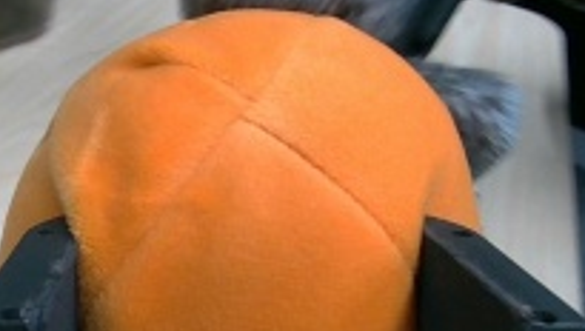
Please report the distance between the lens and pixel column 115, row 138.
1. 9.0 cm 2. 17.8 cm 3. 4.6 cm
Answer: 1
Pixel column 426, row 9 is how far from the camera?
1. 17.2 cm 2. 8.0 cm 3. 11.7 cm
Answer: 1
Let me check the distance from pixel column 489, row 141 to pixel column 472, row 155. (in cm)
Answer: 0.5 cm.
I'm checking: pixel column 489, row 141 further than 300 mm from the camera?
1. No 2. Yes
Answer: 1
